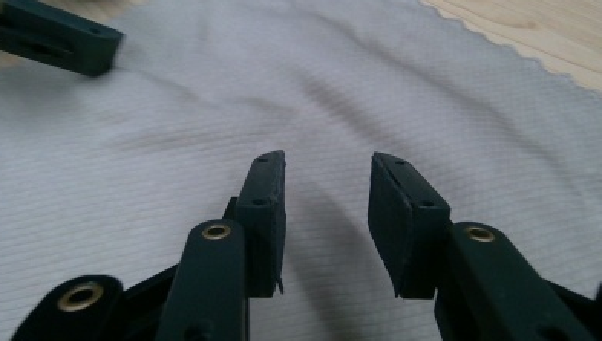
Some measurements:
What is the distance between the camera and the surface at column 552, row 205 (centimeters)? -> Somewhere near 12.2 cm.
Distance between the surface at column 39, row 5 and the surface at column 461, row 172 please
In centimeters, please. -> Looks like 17.5 cm.
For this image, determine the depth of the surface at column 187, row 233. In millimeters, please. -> Looks like 116 mm.
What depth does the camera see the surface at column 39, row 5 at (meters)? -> It's roughly 0.126 m from the lens.
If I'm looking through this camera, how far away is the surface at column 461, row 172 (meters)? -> The depth is 0.129 m.
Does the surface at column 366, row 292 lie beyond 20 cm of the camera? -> no
